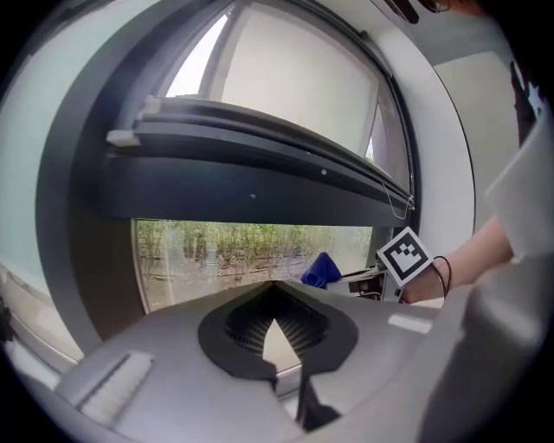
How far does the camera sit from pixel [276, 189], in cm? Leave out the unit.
15.5
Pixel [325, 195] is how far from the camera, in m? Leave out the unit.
0.189
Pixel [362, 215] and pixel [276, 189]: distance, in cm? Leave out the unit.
19.4
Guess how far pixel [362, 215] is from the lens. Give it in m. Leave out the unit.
0.236
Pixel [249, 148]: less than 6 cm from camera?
No.
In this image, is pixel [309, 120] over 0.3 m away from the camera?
Yes.
